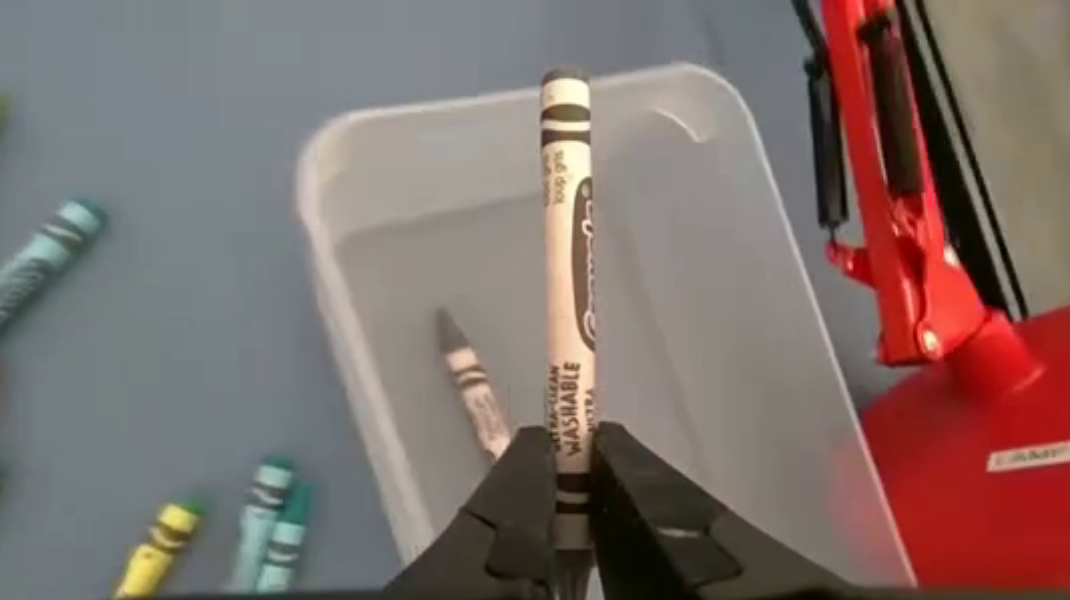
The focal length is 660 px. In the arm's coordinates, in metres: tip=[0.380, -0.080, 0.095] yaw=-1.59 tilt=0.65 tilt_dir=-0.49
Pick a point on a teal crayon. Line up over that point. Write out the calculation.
Teal crayon: at (265, 498)
Where the gripper would land: (437, 480)
Gap right in the picture ≈ -0.049 m
Gap up in the picture ≈ -0.006 m
Picture right, in the arm's axes = (cos(yaw), sin(yaw)) = (cos(-1.59), sin(-1.59)) = (-0.019, -1.000)
Picture up, in the arm's axes = (-sin(yaw), cos(yaw)) = (1.000, -0.019)
Move = gap right * picture right + gap up * picture up = -0.049 * (-0.019, -1.000) + (-0.006) * (1.000, -0.019) = (-0.005, 0.049) m
New position = tip + move = (0.380, -0.080) + (-0.005, 0.049) = (0.375, -0.031) m
Length of the move = sqrt((-0.005)^2 + 0.049^2) = 0.049 m
Already lined up (within 0.02 m)? 0.049 >= 0.02, so no
